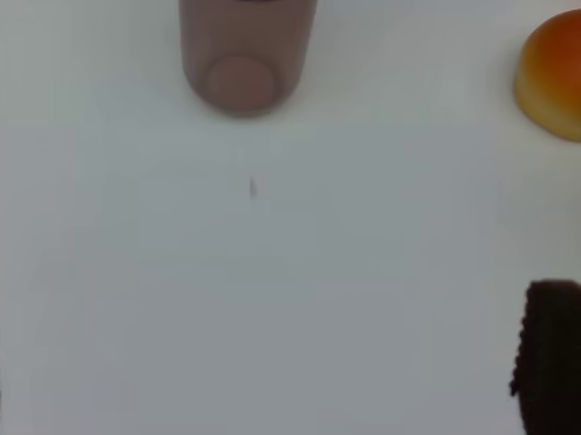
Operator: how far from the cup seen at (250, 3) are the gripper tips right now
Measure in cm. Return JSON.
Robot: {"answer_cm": 24.0}
